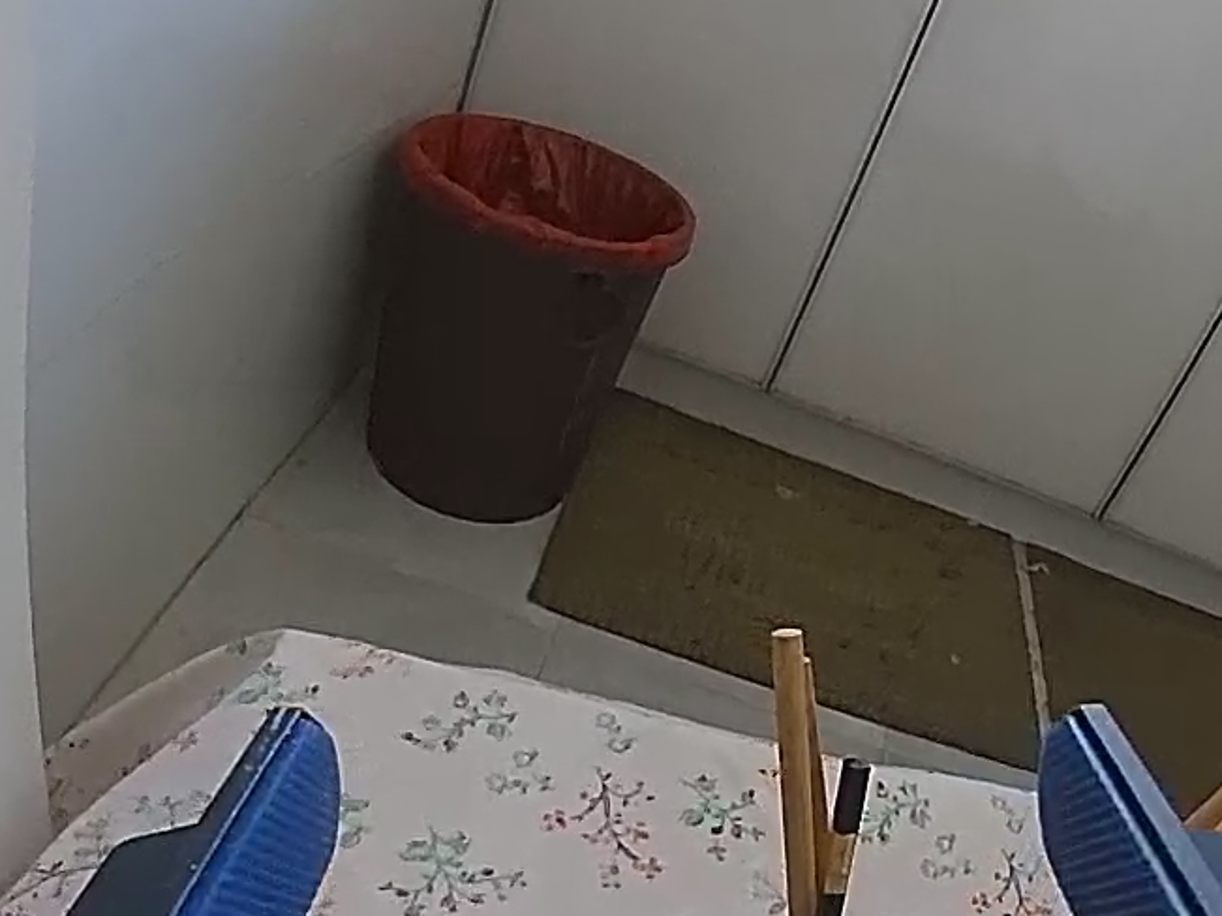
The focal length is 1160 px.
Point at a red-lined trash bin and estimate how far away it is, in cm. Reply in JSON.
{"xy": [534, 244], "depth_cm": 85.3}
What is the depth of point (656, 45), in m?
1.05
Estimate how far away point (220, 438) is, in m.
0.81
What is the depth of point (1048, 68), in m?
1.00
